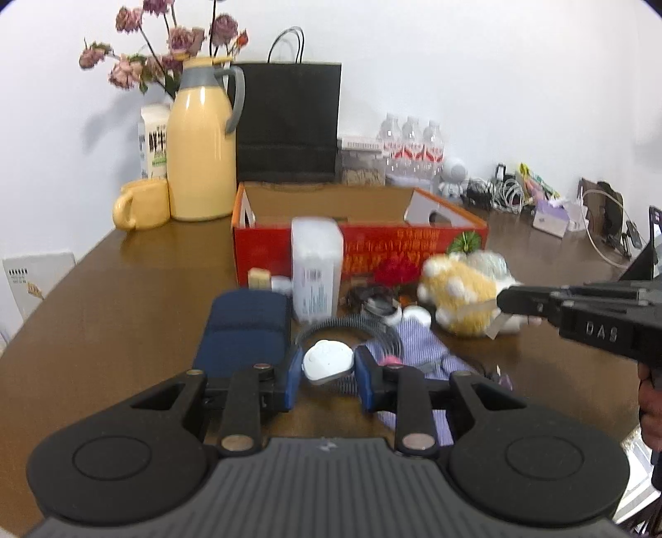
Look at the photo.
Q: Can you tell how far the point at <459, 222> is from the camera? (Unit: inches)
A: Somewhere near 17.4 in.
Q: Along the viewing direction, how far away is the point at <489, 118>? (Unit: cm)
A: That's 78.9 cm.
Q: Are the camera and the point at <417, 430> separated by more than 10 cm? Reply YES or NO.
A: NO.
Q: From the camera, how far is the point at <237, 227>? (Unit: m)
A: Close to 0.299 m.
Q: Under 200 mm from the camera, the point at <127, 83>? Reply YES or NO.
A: NO.
